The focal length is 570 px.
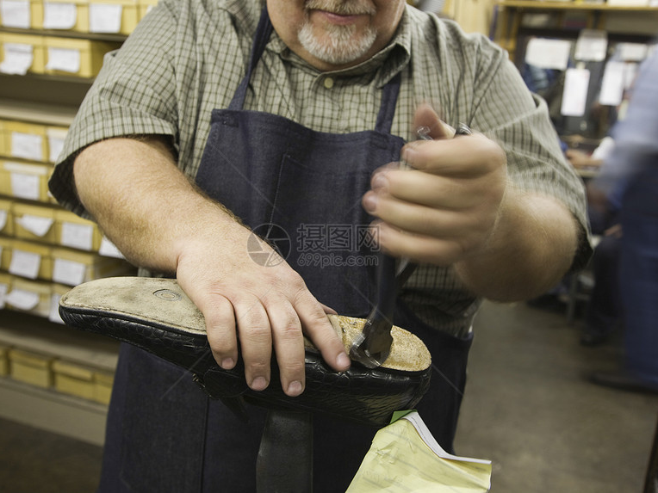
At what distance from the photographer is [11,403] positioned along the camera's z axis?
2374 millimetres

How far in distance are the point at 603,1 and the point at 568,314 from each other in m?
2.29

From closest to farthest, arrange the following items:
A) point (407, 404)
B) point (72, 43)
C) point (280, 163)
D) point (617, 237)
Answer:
point (407, 404)
point (280, 163)
point (72, 43)
point (617, 237)

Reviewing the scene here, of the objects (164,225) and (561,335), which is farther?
(561,335)

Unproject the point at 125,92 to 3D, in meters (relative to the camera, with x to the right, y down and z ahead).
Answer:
(-0.32, -0.24, 0.88)

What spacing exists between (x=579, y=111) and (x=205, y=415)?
4513 mm

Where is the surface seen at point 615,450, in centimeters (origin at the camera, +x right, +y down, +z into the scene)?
(132, 94, 264)

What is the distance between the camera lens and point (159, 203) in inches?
30.0

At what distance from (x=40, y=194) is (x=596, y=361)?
3.22 meters

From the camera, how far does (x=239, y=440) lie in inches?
33.5

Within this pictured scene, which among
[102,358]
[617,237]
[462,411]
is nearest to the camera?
[102,358]

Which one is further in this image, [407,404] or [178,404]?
[178,404]

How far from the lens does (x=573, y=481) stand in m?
2.38

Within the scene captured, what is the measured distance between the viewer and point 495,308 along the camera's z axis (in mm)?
4231

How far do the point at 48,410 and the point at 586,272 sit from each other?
4.02 m

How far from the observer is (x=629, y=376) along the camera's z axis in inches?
128

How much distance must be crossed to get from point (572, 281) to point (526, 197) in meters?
3.51

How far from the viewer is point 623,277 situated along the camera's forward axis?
214cm

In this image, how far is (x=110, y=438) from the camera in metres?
1.04

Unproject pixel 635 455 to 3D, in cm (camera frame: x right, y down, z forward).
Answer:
(139, 95, 262)

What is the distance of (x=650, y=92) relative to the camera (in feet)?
5.34

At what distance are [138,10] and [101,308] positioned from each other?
1451 mm

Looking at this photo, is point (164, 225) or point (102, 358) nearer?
point (164, 225)
